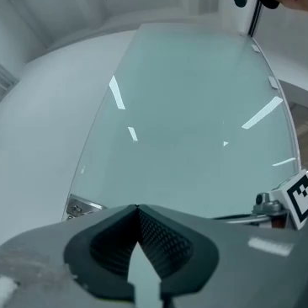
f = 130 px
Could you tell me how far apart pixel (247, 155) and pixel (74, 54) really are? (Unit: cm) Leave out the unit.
143.1
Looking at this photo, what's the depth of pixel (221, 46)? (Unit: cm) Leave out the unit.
56.3
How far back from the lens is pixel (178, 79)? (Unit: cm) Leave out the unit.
51.4
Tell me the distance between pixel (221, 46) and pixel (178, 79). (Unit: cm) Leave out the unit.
41.3
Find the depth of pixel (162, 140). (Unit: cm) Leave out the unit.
44.8
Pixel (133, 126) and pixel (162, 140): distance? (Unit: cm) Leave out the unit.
12.3
